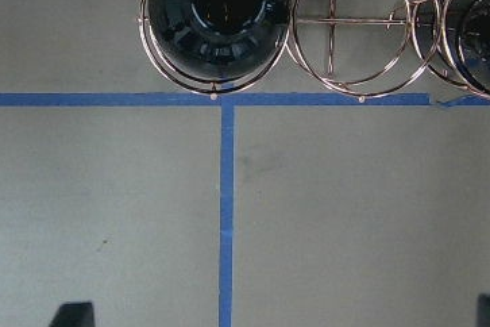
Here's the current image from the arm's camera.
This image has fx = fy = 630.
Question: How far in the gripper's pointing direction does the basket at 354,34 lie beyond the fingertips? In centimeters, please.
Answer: Approximately 31.9 centimeters

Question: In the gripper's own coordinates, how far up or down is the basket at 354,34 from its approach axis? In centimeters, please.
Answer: 5.8 centimeters up

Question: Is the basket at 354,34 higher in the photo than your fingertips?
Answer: Yes

